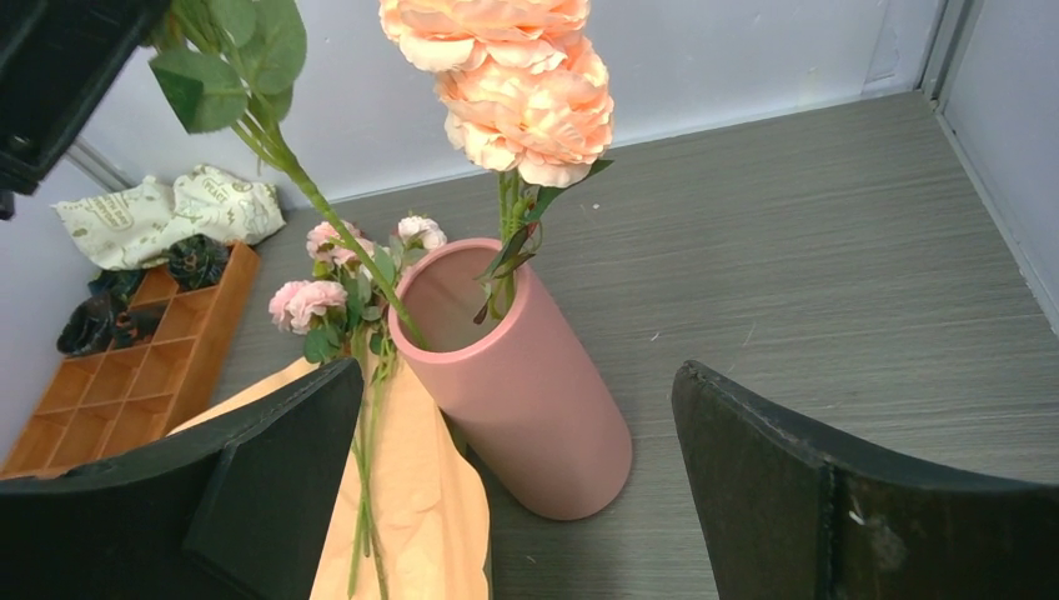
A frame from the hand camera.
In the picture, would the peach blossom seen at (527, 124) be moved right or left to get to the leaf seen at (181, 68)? Left.
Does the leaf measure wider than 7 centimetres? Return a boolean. False
